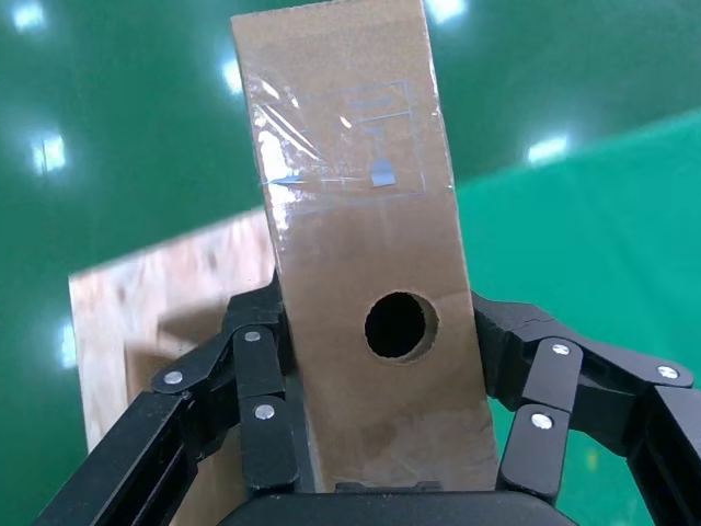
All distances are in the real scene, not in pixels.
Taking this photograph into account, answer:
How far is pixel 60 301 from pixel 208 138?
278 millimetres

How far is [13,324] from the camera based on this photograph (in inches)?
22.63

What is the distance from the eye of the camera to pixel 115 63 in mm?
644

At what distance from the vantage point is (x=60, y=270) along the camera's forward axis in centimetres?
58.6

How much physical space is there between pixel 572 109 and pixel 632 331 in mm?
277

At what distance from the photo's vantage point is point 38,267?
58.8 centimetres

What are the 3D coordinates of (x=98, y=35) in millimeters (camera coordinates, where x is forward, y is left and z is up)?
(655, 356, 320)

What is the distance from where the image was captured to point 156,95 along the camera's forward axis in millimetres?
630

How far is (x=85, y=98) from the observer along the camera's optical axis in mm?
635

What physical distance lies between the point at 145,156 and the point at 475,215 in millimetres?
427

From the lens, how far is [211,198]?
59.7 cm

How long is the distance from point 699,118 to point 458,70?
291 millimetres

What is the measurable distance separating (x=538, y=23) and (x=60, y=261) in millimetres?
685

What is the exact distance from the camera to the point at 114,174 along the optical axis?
609mm

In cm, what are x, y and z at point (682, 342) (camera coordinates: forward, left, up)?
(53.8, -36.8, -8.8)

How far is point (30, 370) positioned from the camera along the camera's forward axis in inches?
22.13

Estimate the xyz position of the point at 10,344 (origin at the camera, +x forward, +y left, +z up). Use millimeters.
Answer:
(570, 424, -102)

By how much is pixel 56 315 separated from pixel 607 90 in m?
0.74
